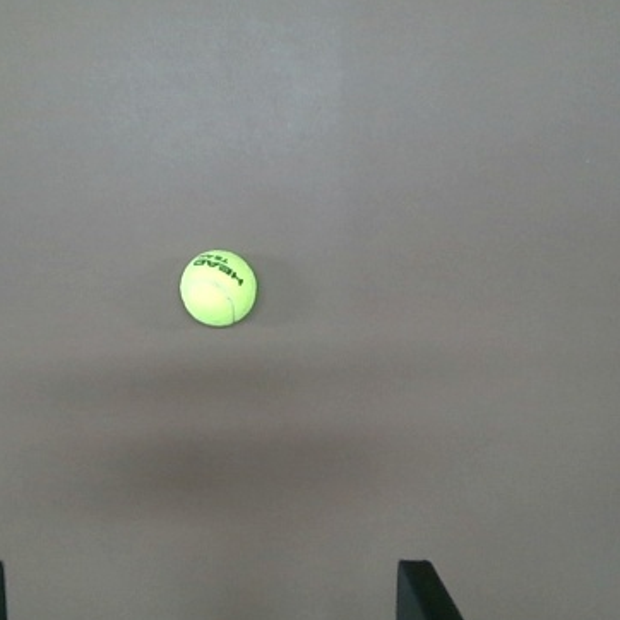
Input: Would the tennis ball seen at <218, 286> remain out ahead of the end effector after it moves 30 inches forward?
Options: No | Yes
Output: No
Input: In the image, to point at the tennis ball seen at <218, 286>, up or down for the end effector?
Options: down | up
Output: up
